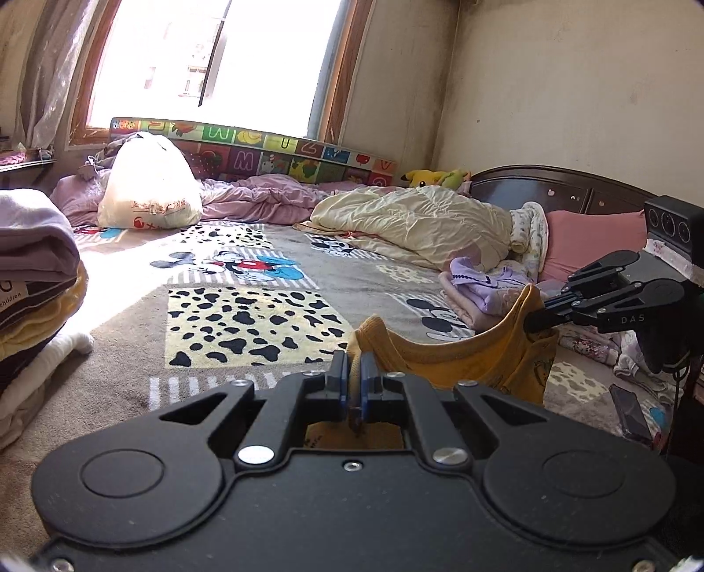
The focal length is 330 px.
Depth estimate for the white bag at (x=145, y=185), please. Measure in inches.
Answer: 35.9 inches
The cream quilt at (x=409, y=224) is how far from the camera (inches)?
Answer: 45.4 inches
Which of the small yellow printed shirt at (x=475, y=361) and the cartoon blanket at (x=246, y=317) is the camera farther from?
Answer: the cartoon blanket
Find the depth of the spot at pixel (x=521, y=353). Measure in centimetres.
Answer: 23.8 centimetres
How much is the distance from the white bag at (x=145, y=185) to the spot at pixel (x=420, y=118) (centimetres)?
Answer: 178.2 centimetres
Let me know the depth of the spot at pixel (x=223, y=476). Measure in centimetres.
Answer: 5.1 centimetres
